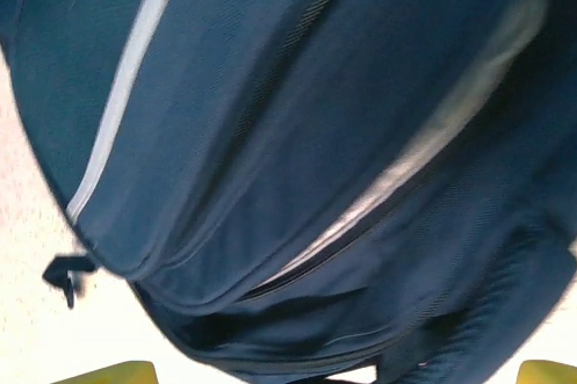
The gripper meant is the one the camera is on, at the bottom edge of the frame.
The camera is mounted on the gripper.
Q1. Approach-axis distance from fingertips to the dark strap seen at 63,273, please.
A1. 24.6 cm or so.

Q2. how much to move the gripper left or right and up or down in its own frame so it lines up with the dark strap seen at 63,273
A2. It's 22.4 cm to the left and 13.8 cm down in the gripper's frame.

